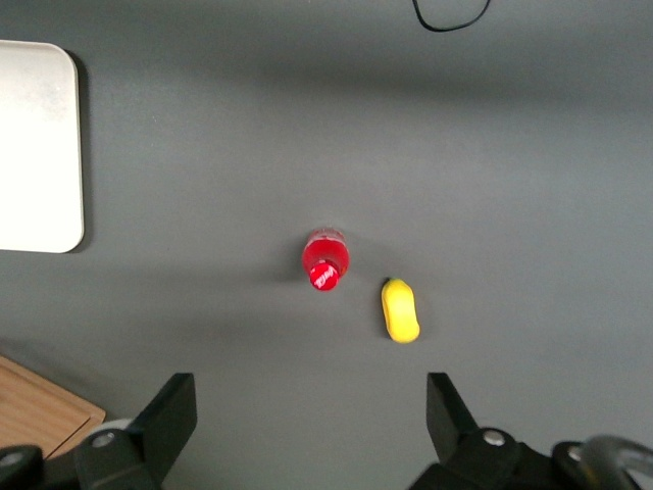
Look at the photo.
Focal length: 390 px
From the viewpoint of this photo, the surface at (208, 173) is 0.523 m away.
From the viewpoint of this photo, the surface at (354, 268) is 0.547 m away.
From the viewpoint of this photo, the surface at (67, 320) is 0.555 m away.
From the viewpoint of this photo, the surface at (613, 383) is 0.580 m away.
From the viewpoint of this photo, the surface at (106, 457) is 0.089 m away.
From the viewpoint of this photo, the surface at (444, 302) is 0.556 m away.
